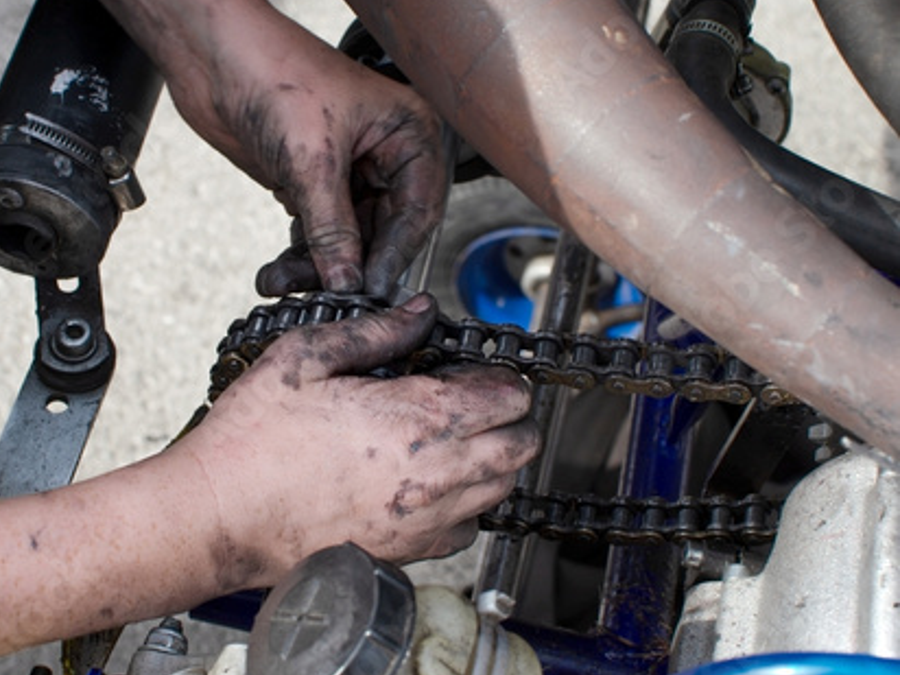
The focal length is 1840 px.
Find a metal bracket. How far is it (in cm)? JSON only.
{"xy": [55, 394], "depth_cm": 79.3}
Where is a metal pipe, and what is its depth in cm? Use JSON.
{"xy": [547, 424], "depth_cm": 87.4}
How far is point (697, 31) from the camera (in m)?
0.769
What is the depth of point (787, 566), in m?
0.627
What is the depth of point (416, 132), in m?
0.771
